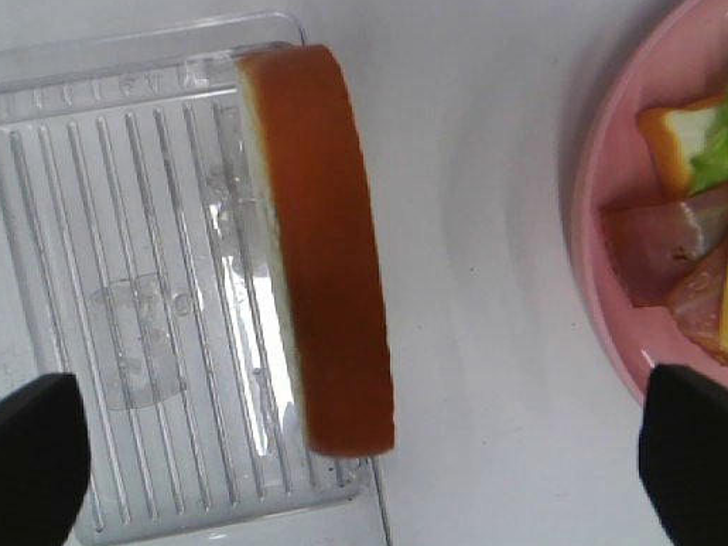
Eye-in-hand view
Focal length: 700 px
Prompt: How far into the scene is the point at <667, 402>, counting from the camera?
Response: The camera is 11.4 centimetres from the point at <667, 402>.

Prompt: 10 centimetres: is the point at <707, 149> farther than that from the camera? Return a boolean.
Response: True

Prompt: Which sits in front relative to the camera, the point at <116, 252> or the point at <327, 277>?
Response: The point at <327, 277> is closest.

